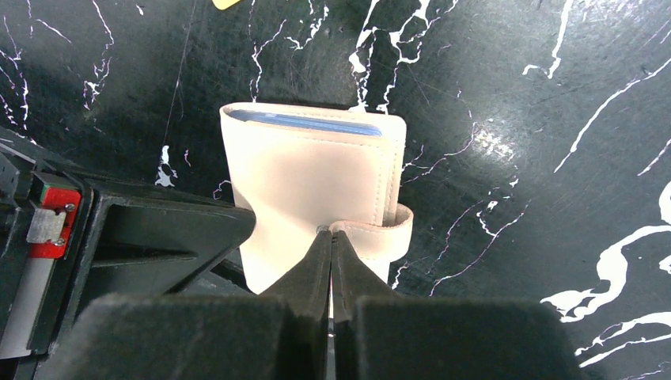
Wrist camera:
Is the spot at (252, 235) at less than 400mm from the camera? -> Yes.
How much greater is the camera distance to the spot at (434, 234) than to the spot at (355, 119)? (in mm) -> 26mm.
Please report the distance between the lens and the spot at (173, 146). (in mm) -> 173mm.
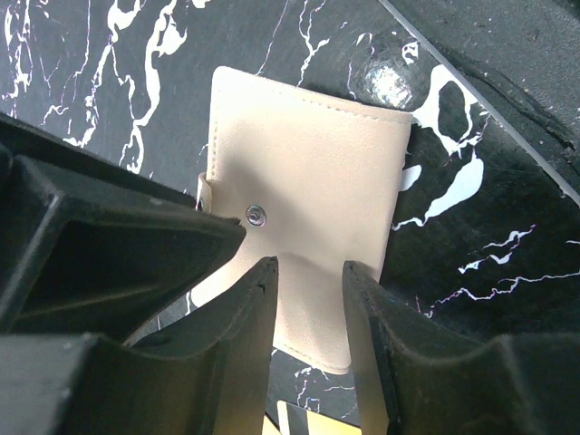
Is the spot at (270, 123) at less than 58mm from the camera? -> No.
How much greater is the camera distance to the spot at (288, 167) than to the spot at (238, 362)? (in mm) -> 65mm.
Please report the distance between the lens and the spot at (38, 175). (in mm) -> 78mm.
